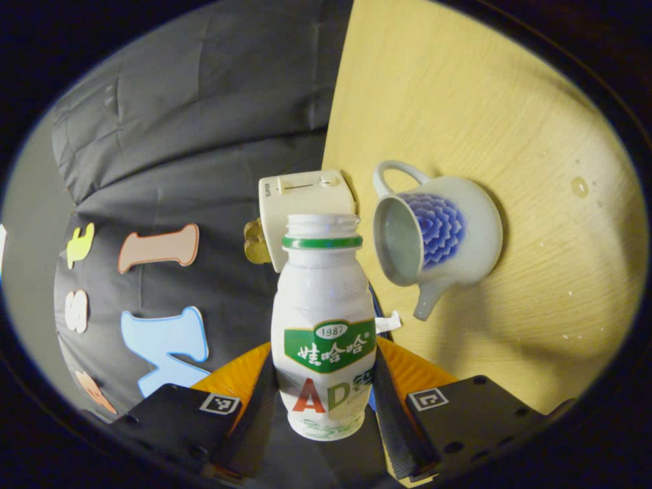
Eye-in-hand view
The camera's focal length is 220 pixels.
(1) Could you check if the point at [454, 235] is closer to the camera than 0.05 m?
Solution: no
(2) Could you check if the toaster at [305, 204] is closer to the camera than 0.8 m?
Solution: yes
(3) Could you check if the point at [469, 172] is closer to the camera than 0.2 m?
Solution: yes
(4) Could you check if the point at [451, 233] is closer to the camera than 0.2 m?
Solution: yes
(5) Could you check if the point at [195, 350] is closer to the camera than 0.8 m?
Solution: yes
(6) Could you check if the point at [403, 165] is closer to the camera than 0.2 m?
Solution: yes
